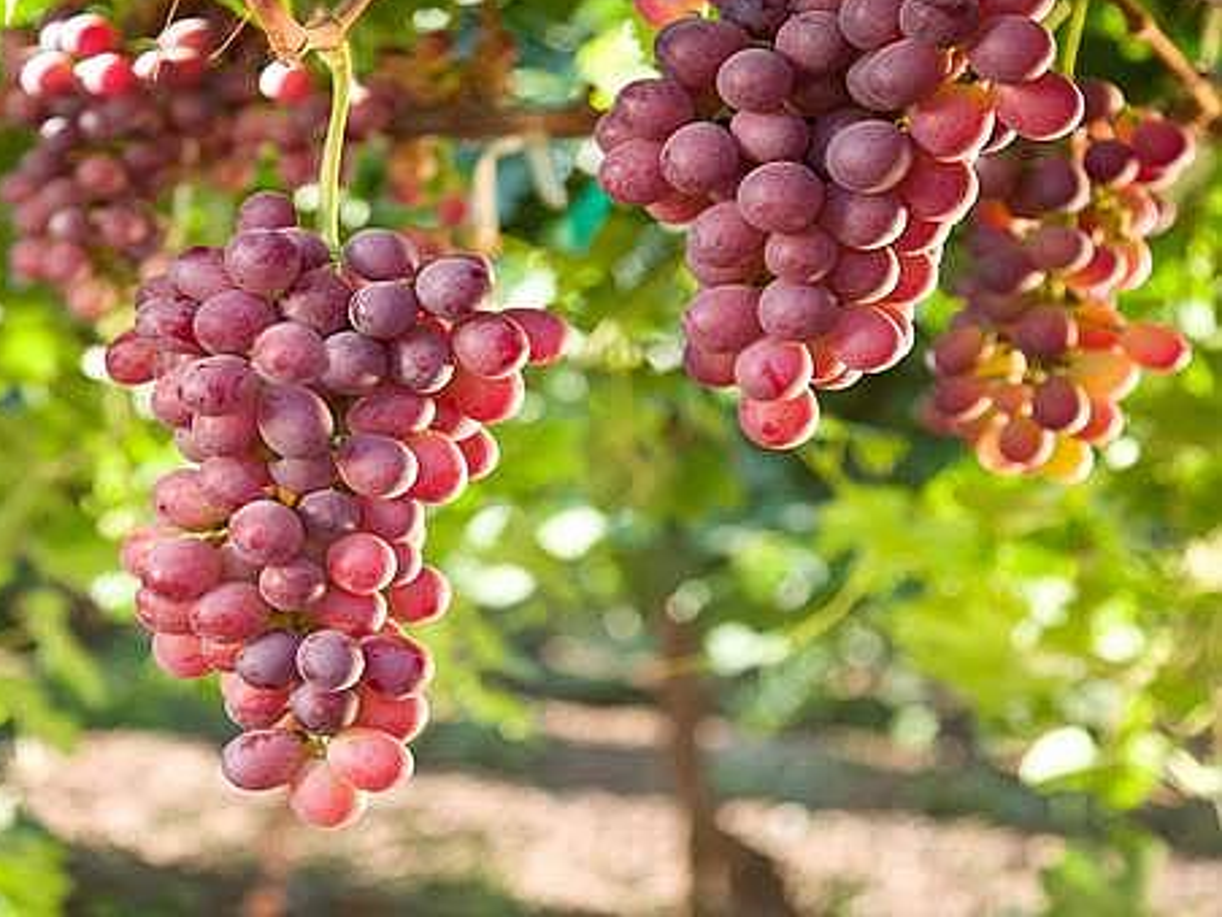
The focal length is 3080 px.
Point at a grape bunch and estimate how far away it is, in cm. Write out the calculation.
Position in the image: (312, 485)
Endpoints: (290, 804), (323, 242)
Span in the image = sqrt((323 - 290)^2 + (804 - 242)^2) = 563 px
Physical span ≈ 16.3 cm
Depth = focal length * physical span / span in the image = 3080 * 16.3 / 563 = 89.2 cm
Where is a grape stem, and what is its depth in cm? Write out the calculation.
Position in the image: (336, 144)
Endpoints: (333, 250), (341, 41)
Span in the image = sqrt((341 - 333)^2 + (250 - 41)^2) = 209 px
Physical span ≈ 6.1 cm
Depth = focal length * physical span / span in the image = 3080 * 6.1 / 209 = 89.9 cm
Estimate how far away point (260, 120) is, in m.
1.295
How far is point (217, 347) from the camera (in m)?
0.902
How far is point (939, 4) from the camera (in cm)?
84.6
